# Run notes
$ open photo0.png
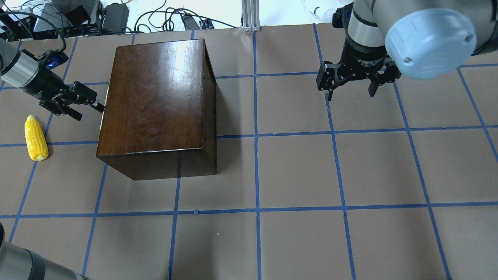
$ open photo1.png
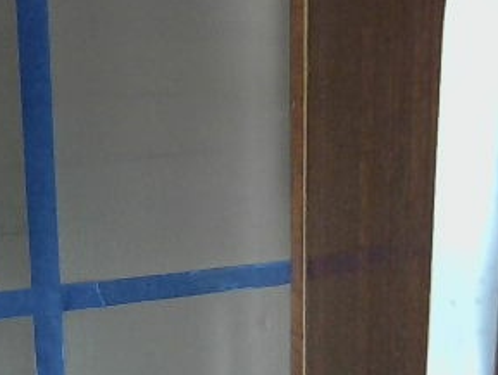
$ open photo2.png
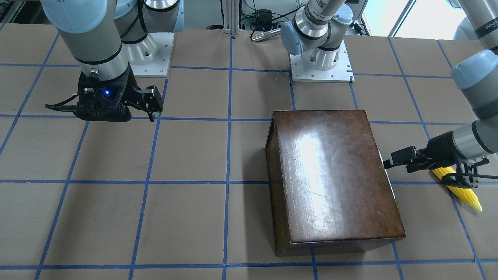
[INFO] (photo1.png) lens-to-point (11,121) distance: 266 millimeters
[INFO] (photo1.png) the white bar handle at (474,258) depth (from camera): 150 millimeters
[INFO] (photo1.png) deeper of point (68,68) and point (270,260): point (270,260)
